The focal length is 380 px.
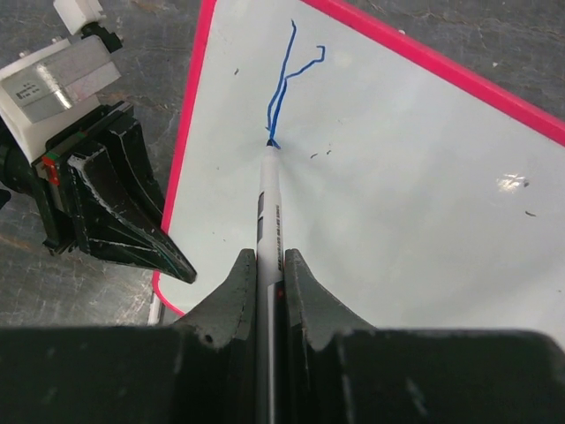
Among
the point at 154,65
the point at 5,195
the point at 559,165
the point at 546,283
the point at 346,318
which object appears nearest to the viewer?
the point at 346,318

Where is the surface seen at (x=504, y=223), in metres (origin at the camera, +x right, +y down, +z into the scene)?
(0.095, 0.005, 0.163)

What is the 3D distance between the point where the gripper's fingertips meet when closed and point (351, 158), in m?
0.061

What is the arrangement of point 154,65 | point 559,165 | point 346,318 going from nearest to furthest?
point 346,318 < point 559,165 < point 154,65

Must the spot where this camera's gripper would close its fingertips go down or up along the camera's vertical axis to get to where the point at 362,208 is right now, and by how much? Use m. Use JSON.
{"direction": "up", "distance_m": 0.019}

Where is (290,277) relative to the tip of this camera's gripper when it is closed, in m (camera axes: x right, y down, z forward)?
(0.005, 0.000, -0.047)

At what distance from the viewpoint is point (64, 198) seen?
0.229 meters

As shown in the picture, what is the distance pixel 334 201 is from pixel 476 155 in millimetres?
69

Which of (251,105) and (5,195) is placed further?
(5,195)

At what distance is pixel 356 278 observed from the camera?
221 millimetres

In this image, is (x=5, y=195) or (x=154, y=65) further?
(x=154, y=65)

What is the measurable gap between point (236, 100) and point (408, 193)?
0.092m

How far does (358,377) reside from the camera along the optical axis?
0.030 m

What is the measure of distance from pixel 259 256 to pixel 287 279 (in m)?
0.023

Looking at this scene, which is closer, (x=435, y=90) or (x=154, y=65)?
(x=435, y=90)

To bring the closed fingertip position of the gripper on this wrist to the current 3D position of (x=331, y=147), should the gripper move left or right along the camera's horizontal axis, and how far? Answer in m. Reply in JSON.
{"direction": "right", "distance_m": 0.026}

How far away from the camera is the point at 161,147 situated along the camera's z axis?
0.369m

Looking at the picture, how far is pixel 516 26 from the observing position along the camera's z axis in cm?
38.7

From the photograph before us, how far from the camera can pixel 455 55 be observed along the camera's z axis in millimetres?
383

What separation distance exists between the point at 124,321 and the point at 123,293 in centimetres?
2.5

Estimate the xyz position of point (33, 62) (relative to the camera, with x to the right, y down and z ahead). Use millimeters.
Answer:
(-116, -69, 174)

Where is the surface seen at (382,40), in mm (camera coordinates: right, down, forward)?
(37, -64, 143)

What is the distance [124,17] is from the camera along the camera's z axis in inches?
15.09

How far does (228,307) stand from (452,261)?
13.9 centimetres

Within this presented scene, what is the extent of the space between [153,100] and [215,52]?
0.749ft

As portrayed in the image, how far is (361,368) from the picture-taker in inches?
1.21

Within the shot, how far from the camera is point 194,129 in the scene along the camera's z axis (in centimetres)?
20.3
